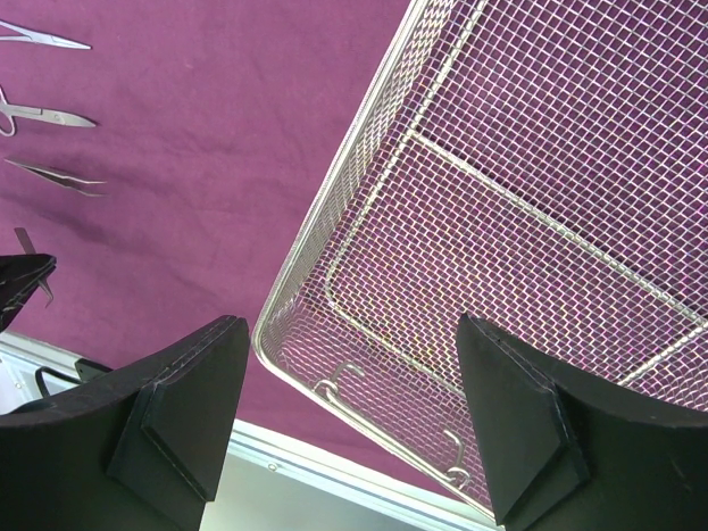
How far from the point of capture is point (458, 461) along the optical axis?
0.318 metres

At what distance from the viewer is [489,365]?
4.55 inches

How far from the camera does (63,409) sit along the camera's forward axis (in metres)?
0.068

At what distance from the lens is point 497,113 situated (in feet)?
0.816

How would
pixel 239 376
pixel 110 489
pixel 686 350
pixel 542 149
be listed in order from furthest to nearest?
1. pixel 686 350
2. pixel 542 149
3. pixel 239 376
4. pixel 110 489

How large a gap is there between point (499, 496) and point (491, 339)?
0.038m

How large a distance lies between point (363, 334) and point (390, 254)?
79 mm

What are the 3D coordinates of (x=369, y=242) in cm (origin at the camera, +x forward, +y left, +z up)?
(32.1, -1.1, 1.6)

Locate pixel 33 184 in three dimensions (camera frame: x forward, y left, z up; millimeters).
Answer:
(428, 311, 78)

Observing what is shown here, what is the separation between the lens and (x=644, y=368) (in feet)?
0.953

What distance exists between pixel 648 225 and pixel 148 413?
26.7 cm

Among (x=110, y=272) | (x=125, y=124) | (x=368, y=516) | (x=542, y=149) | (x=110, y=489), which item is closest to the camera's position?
(x=110, y=489)

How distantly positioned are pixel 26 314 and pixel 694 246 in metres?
0.693

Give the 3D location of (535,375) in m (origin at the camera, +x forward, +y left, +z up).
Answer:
(0.089, -0.036, -0.022)

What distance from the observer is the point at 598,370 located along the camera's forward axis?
30.5 cm

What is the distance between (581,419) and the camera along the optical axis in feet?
0.229

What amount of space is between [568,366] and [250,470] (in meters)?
0.541

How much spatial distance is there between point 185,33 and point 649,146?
28.9cm

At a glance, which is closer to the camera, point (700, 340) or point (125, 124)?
point (700, 340)

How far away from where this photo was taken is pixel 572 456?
0.236 ft

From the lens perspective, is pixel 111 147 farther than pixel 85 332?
No

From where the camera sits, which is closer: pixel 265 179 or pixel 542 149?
pixel 542 149

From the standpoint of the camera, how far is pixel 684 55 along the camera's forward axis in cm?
20.7
